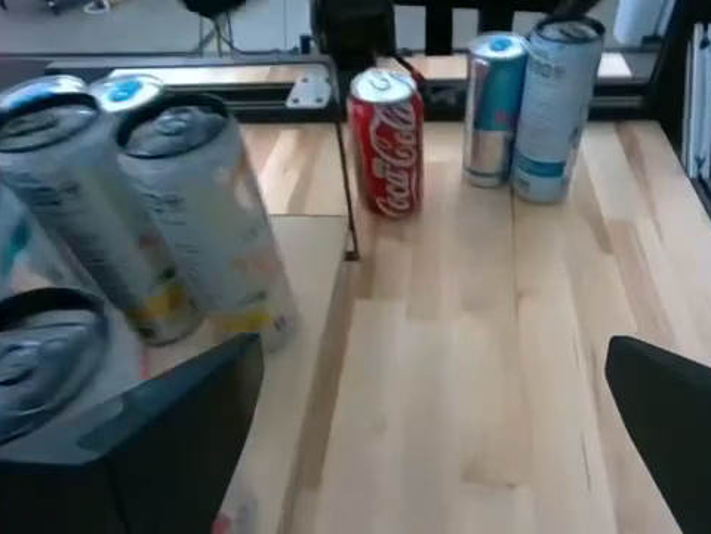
Relative to the gripper, how far over to the left or right is the black lid at (175, 125)?
(1) 11.3 cm to the right (2) 11.3 cm to the left

2

Robot, how far up or down in your own frame do you need to shift to line up with the tall silver can at (51, 147)?
(1) 3.4 cm up (2) 3.4 cm down

1

What lateral offset separates the tall silver can at (51, 147) from the gripper's fingertips?
(1) 17.0 cm to the right (2) 17.0 cm to the left

2

